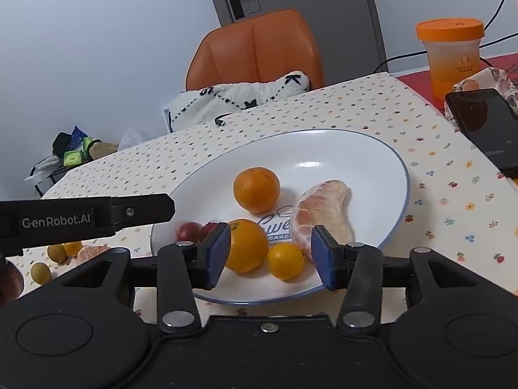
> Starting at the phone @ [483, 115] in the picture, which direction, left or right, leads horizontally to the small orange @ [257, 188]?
left
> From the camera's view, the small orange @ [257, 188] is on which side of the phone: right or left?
left
